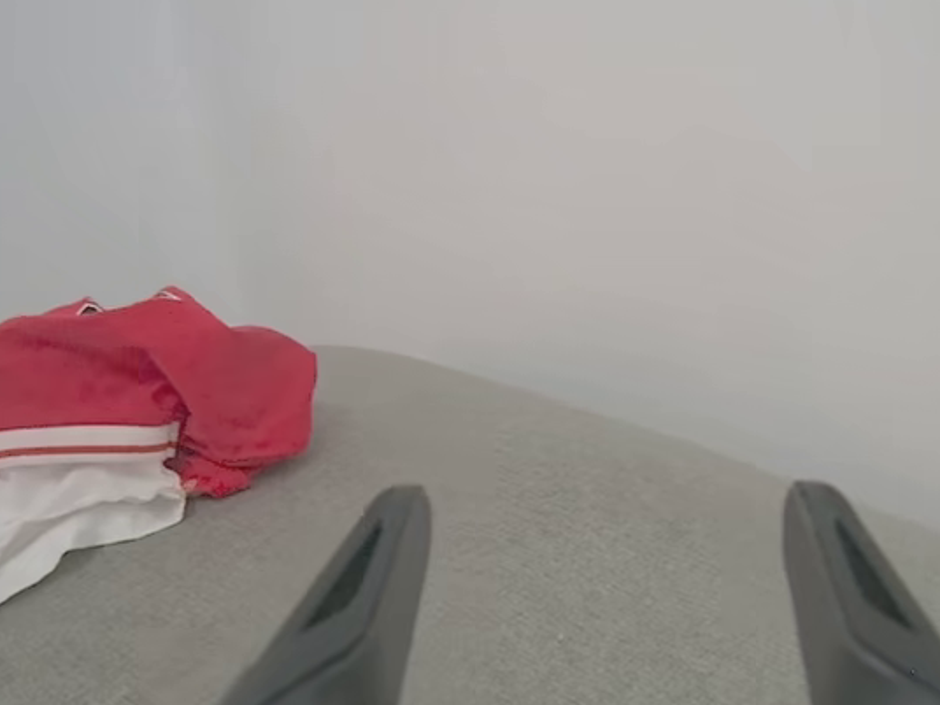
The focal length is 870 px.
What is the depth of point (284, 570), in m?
0.374
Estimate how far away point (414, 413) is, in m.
0.514
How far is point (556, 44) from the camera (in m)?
0.614
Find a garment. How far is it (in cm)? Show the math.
Pixel: (123, 407)
Endpoints: (16, 318), (128, 539)
Apparent size = √((128 - 16)² + (539 - 318)²) = 248 px
Real size ≈ 11.4 cm
Depth = focal length · real size / apparent size = 870 · 11.4 / 248 = 40.0 cm
